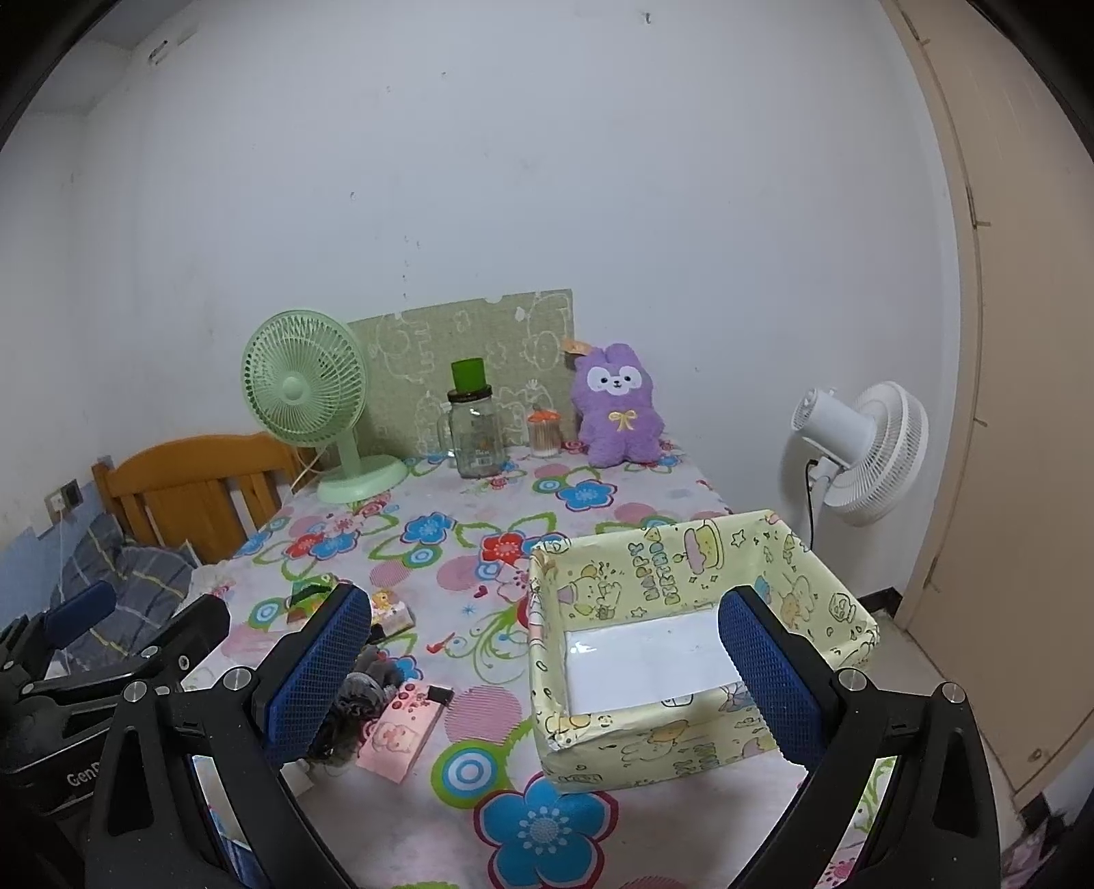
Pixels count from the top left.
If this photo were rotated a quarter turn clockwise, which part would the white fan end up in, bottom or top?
bottom

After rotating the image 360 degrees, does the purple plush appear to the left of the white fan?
yes

